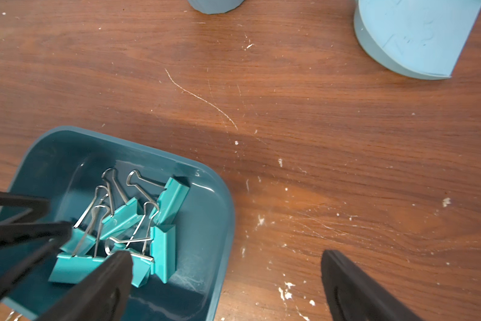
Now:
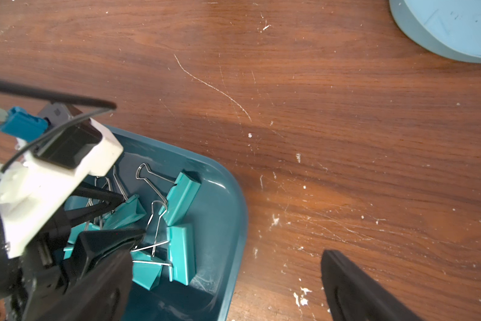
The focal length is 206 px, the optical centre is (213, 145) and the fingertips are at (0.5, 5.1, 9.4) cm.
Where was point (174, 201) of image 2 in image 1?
[165, 203]
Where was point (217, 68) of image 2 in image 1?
[206, 81]
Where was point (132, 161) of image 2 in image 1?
[125, 168]
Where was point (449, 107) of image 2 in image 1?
[406, 117]
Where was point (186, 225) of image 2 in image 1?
[172, 225]
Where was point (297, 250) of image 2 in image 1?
[281, 247]
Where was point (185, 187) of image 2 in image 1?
[175, 191]
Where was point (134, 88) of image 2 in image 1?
[126, 100]
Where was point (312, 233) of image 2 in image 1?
[294, 231]
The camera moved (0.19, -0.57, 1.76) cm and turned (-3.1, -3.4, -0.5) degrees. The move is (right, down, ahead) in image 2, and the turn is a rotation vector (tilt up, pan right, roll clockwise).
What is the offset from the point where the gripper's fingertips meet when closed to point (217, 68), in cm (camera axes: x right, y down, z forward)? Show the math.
Same point in image 1: (206, 81)
Lens distortion: small
With the camera's turn undone = (206, 81) rotated by (3.1, 3.4, 0.5) degrees = (219, 69)
Disparity in x = 219 - 217 = 2 px, too small to triangulate
Depth by eye ≈ 26.9 cm
Right of the camera ≈ 0.6 cm
Down from the camera ≈ -9.4 cm
Offset = (right, down, depth) - fingertips = (0.6, -9.4, 26.9) - (0.5, 5.1, 9.4) = (0.1, -14.5, 17.5) cm
Is that point where the fingertips would close? no
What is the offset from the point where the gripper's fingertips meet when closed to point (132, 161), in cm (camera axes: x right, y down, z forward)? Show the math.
Same point in image 1: (125, 168)
Lens distortion: small
With the camera's turn undone = (125, 168) rotated by (3.1, 3.4, 0.5) degrees = (139, 156)
Disparity in x = 139 - 132 = 7 px, too small to triangulate
Depth by eye ≈ 26.4 cm
Right of the camera ≈ -10.4 cm
Down from the camera ≈ 1.9 cm
Offset = (right, down, depth) - fingertips = (-10.4, 1.9, 26.4) - (0.5, 5.1, 9.4) = (-10.9, -3.2, 17.0) cm
Is that point where the fingertips would close? no
